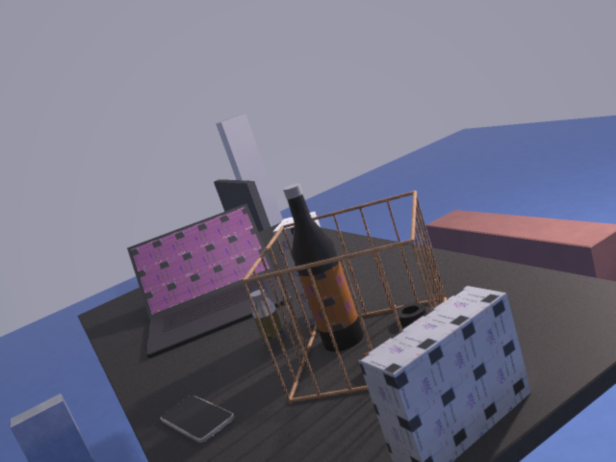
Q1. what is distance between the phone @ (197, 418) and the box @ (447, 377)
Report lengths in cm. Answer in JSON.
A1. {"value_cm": 46.0}

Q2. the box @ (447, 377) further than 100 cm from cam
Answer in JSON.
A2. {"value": false}

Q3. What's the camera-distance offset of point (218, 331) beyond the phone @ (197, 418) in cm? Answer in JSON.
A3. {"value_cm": 34.0}

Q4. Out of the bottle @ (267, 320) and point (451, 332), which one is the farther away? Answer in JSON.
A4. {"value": "bottle @ (267, 320)"}

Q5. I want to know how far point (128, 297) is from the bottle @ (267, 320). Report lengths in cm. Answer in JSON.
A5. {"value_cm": 81.1}

